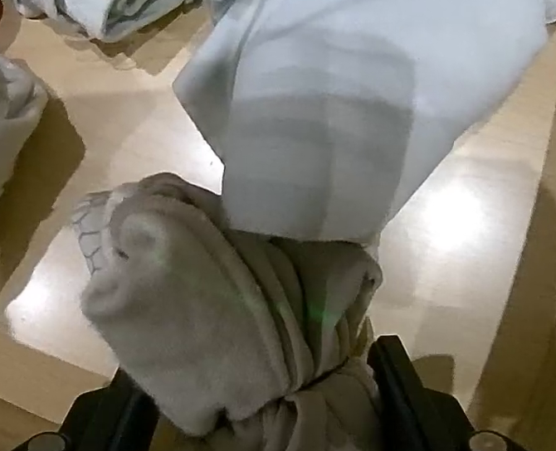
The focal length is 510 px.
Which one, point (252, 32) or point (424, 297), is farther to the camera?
point (424, 297)

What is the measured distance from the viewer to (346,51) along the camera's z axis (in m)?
0.089

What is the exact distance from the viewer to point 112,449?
0.077 metres

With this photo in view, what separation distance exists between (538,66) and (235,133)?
103mm

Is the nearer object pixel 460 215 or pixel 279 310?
pixel 279 310

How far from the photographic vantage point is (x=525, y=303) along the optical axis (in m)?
0.140

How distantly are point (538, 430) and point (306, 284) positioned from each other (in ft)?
0.303

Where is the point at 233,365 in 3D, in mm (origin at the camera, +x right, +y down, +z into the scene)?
(-8, 26, 92)

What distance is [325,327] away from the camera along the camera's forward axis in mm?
100

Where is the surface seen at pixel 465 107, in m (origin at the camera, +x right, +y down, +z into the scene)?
(0.037, -0.023, 0.095)

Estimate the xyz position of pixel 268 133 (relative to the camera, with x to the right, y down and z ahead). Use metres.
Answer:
(-0.002, -0.017, 0.092)

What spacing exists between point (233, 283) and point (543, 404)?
0.347 ft

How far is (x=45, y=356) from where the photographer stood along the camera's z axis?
0.152 meters

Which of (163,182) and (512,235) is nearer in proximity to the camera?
(163,182)

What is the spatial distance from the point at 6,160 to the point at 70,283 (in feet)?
0.152

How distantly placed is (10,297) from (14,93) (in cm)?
7.1

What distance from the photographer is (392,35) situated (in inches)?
3.49

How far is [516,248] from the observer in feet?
0.459

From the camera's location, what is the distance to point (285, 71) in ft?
0.296

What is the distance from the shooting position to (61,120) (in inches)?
5.78

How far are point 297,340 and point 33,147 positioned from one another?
0.352 feet
